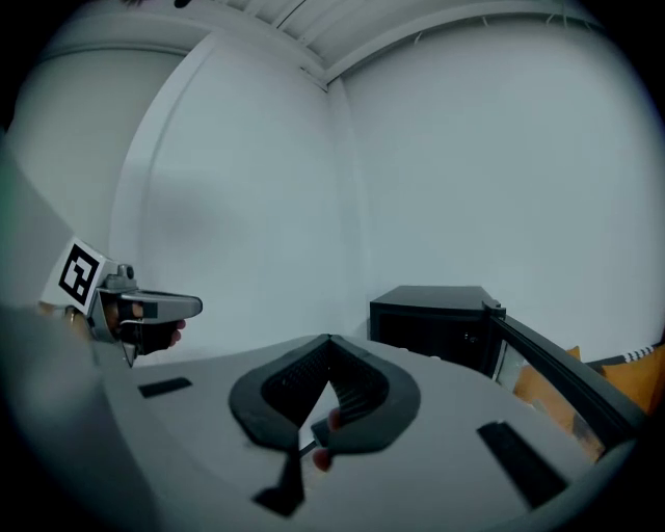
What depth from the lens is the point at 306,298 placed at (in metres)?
0.736

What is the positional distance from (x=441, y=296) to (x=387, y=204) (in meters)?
0.538

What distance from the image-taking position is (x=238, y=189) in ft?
1.695

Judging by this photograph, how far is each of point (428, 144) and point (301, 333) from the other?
3.690ft

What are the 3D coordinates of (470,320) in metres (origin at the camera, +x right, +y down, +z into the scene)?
(0.354, 0.148, 0.312)

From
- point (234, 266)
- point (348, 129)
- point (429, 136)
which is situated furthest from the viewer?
point (348, 129)

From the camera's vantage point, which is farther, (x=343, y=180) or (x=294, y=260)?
(x=343, y=180)

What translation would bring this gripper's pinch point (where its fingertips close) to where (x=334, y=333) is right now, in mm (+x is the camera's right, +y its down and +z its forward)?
(18, 351, 754)

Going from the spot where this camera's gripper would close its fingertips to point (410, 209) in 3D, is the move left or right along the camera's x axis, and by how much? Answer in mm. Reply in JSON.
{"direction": "right", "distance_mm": 397}

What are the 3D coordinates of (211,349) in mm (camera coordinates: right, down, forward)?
(-411, 296, 417)

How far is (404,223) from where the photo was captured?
734 millimetres

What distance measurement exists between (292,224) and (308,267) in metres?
0.215

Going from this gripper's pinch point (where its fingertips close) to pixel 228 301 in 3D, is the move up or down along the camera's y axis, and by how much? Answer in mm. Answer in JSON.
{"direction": "down", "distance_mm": 83}

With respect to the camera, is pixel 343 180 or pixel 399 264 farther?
pixel 343 180

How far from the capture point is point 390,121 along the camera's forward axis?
0.704m

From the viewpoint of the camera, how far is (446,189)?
1.927 ft

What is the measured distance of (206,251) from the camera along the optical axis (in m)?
0.434

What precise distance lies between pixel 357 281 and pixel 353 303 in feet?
0.458

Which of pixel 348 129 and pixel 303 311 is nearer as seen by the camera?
pixel 303 311

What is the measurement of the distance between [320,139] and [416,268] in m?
0.953

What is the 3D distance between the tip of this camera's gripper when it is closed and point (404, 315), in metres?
0.406

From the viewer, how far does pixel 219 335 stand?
17.51 inches

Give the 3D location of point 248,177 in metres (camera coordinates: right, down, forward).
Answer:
(-0.336, -0.348, 0.544)

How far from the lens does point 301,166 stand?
0.742 m

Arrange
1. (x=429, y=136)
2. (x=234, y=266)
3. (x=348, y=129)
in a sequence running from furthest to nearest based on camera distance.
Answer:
(x=348, y=129)
(x=429, y=136)
(x=234, y=266)

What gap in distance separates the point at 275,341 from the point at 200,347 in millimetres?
298

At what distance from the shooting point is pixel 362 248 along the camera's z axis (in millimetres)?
841
